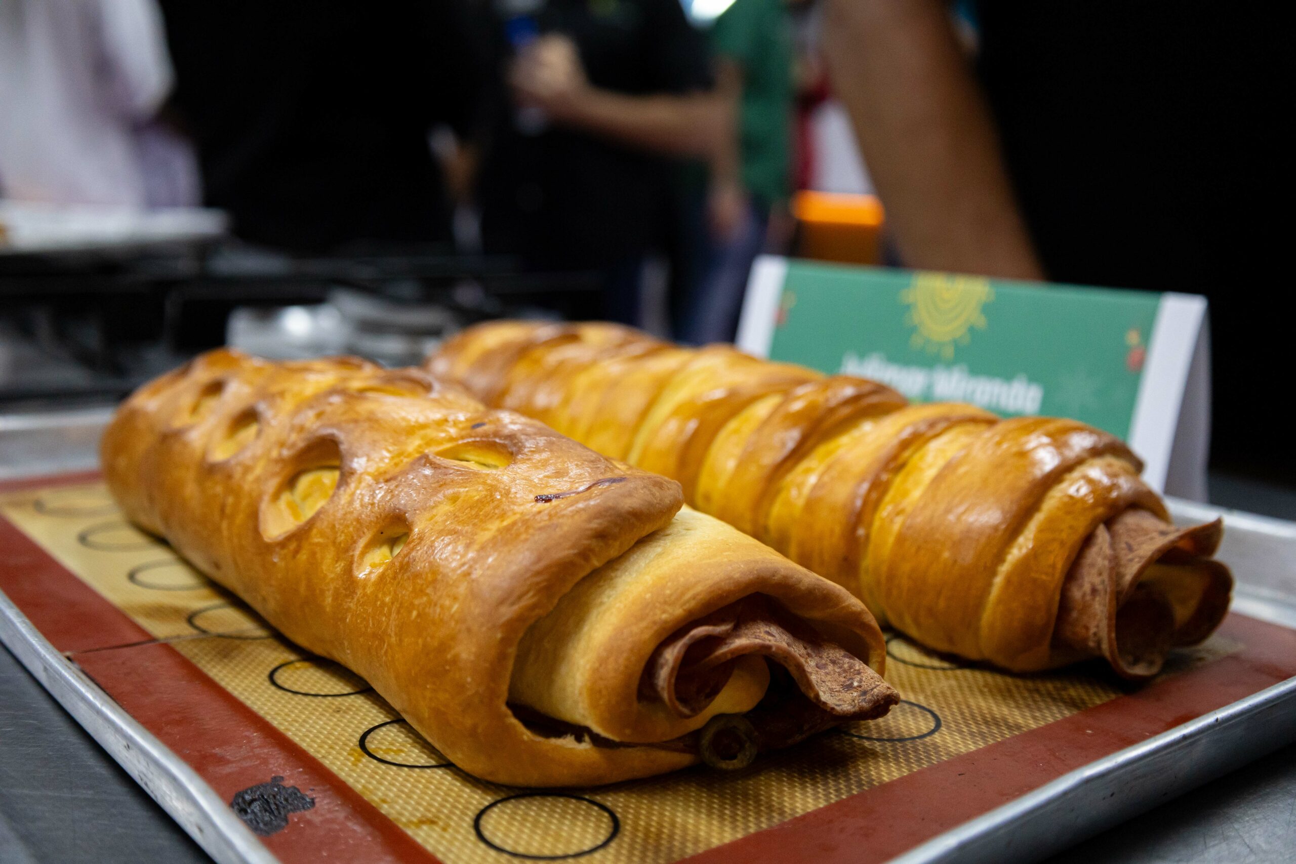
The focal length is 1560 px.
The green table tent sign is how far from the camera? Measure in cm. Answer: 63 centimeters.
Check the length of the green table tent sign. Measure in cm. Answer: 19 centimeters.
